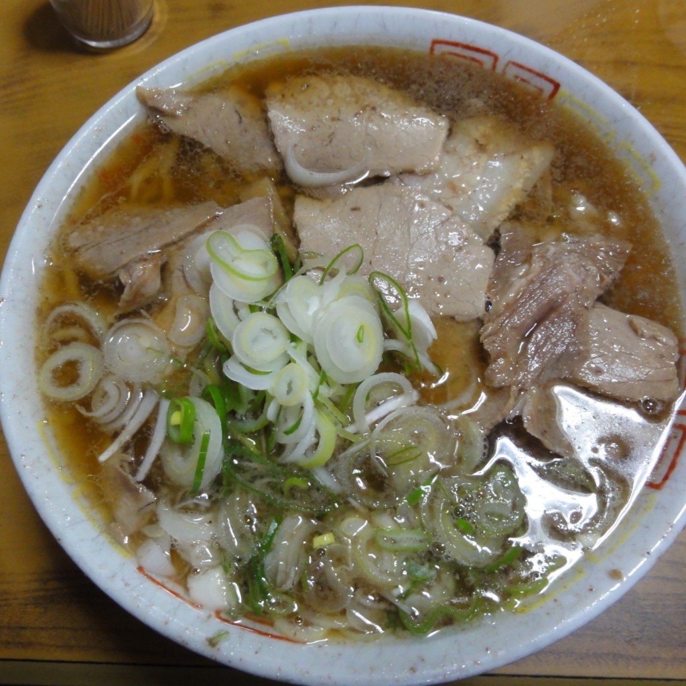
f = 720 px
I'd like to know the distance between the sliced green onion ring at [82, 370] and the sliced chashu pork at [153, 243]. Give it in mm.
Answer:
45
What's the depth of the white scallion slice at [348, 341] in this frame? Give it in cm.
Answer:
20.0
